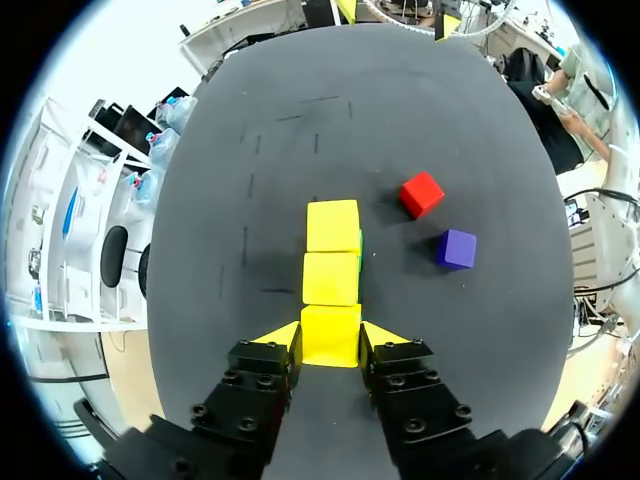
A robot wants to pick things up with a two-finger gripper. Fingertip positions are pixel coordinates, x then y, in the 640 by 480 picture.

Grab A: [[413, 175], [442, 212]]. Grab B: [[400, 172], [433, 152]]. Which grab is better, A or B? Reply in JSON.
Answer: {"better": "A", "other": "misses"}

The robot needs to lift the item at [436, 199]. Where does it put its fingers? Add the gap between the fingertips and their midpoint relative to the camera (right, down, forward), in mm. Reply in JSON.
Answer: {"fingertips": [[406, 179], [432, 219]], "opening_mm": 51, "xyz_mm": [93, -47, 201]}

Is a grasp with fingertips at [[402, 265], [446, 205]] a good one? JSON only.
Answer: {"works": false, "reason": "slips"}

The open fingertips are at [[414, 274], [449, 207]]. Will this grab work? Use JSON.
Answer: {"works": false, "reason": "slips"}

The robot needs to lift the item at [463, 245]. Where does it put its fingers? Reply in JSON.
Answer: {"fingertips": [[421, 248], [478, 255]]}

